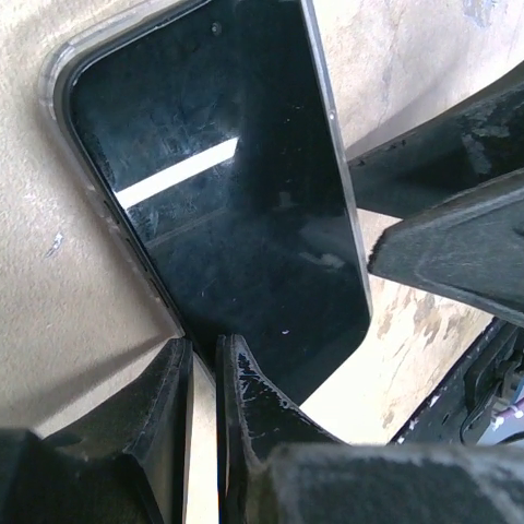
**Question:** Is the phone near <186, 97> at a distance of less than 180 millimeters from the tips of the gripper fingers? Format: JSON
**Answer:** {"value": true}

